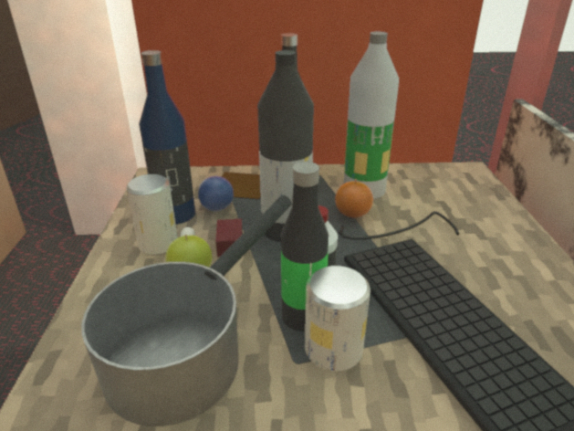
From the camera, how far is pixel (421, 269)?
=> 0.701 m
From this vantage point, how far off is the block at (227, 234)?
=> 0.758 m
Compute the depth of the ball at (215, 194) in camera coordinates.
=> 0.837 m
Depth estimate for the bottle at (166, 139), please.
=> 0.752 m
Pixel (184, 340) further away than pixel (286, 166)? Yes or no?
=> no
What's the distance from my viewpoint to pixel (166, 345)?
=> 0.595 m
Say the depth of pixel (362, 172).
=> 0.887 m
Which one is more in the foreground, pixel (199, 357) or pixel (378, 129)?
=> pixel (199, 357)
